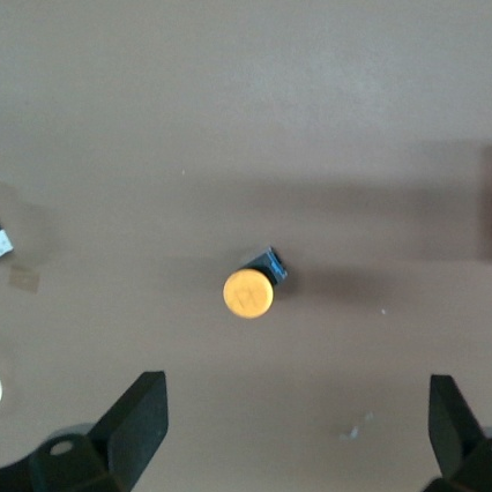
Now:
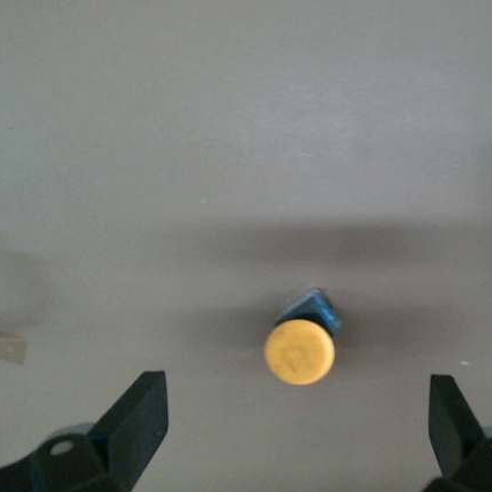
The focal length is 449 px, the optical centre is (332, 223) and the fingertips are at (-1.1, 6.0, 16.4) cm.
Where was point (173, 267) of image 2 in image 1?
[157, 223]
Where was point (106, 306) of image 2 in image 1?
[103, 251]
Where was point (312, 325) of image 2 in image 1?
[260, 275]
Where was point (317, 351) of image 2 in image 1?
[261, 294]
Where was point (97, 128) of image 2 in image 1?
[98, 107]
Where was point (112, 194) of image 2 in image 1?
[109, 161]
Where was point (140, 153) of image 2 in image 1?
[132, 129]
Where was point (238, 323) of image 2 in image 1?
[206, 270]
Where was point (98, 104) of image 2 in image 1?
[99, 87]
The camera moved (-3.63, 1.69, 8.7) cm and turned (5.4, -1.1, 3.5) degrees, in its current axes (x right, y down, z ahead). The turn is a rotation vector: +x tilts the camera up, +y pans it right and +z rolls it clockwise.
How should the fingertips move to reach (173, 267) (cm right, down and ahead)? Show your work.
In image 1: (157, 223)
Lens distortion: small
With the camera's turn undone = (157, 223) rotated by (-5.4, 1.1, -3.5) degrees = (168, 276)
Parallax in y = 276 - 267 = 9 px, too small to triangulate
Depth by eye: about 33.5 cm
Right of the camera = (x - centre x) * depth / focal length = (173 - 332) * 33.5 / 449 = -11.9 cm
Down from the camera = (y - centre y) * depth / focal length = (267 - 223) * 33.5 / 449 = 3.3 cm
From the fingertips = (right, down, depth) - fingertips = (-11.9, 3.3, 33.5) - (-1.1, 6.0, 16.4) = (-10.8, -2.7, 17.1) cm
Between the fingers? no
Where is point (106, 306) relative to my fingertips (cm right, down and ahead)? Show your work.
In image 1: (103, 251)
Lens distortion: small
With the camera's turn undone = (103, 251) rotated by (-5.4, 1.1, -3.5) degrees = (115, 307)
Parallax in x = 115 - 106 = 9 px, too small to triangulate
Depth by eye: about 33.9 cm
Right of the camera = (x - centre x) * depth / focal length = (106 - 332) * 33.9 / 449 = -17.1 cm
Down from the camera = (y - centre y) * depth / focal length = (306 - 223) * 33.9 / 449 = 6.3 cm
From the fingertips = (right, down, depth) - fingertips = (-17.1, 6.3, 33.9) - (-1.1, 6.0, 16.4) = (-16.0, 0.3, 17.5) cm
Between the fingers? no
